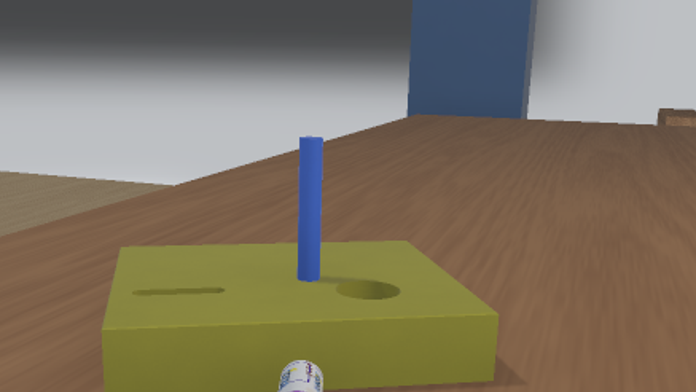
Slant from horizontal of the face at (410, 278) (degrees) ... 0
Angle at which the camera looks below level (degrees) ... 10
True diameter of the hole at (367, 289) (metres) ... 0.025
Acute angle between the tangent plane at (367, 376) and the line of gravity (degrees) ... 0
